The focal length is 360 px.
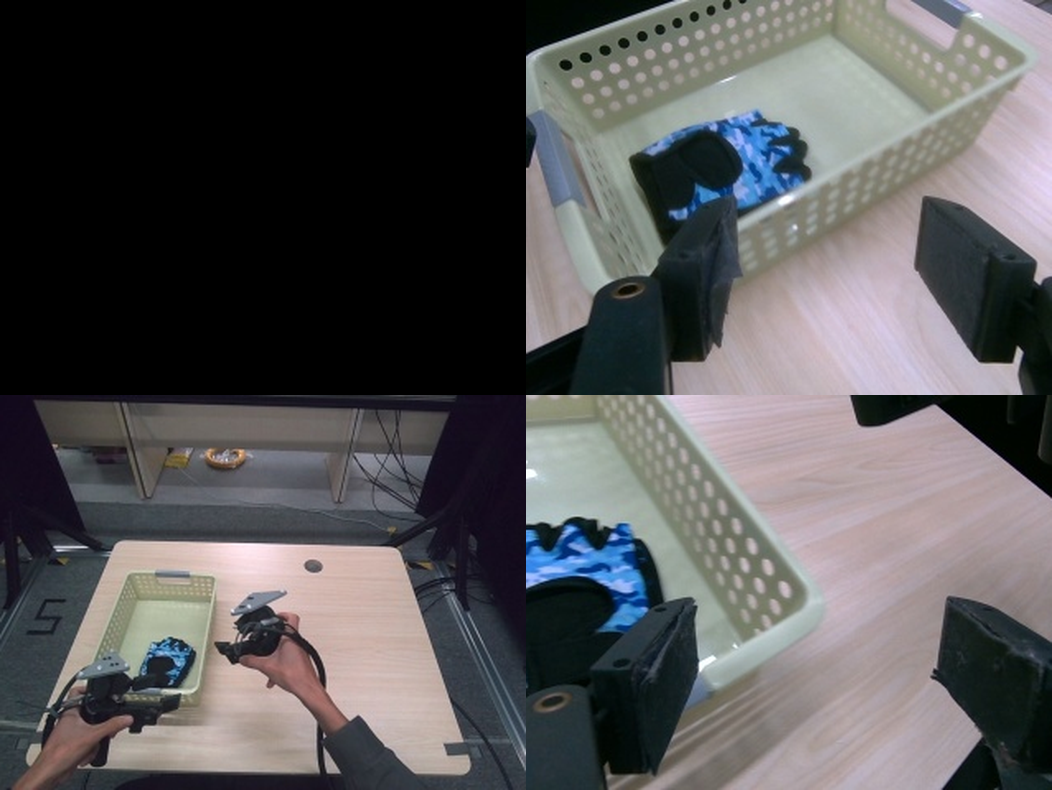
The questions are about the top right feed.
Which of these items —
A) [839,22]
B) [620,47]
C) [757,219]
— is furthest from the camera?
[839,22]

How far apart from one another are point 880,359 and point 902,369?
0.014 metres

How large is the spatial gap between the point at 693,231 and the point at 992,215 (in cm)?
24.1

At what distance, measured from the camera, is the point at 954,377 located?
0.665ft

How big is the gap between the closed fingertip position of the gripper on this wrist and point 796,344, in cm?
13.6

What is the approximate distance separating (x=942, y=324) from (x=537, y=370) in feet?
0.706

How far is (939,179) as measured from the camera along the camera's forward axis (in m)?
0.272

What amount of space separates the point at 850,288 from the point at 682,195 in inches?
5.19

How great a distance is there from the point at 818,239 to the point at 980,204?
122 millimetres

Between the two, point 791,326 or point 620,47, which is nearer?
point 791,326

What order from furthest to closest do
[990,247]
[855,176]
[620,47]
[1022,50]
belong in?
1. [620,47]
2. [1022,50]
3. [855,176]
4. [990,247]

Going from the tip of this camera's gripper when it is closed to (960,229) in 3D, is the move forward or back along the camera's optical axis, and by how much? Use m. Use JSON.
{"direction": "back", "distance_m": 0.031}

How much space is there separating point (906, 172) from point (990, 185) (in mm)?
72

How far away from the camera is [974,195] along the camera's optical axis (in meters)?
0.263

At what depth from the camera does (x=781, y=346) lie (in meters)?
0.219

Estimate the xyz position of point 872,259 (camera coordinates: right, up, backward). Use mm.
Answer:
(57, -42, -243)

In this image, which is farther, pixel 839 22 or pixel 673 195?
pixel 839 22

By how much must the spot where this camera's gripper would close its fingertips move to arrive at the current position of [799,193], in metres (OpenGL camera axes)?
(-0.005, 0.009, -0.071)

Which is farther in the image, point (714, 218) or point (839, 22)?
point (839, 22)

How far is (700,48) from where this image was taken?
32.3cm

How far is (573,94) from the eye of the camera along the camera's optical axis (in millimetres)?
291

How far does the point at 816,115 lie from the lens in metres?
0.319

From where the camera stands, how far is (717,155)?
0.887ft

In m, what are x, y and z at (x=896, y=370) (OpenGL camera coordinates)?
(0.063, -0.101, -0.207)

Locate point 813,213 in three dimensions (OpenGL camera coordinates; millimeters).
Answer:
(14, -9, -212)

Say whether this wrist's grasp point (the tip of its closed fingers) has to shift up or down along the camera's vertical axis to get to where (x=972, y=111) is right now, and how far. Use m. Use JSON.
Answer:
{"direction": "up", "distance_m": 0.063}

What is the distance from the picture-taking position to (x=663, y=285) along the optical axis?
67 millimetres
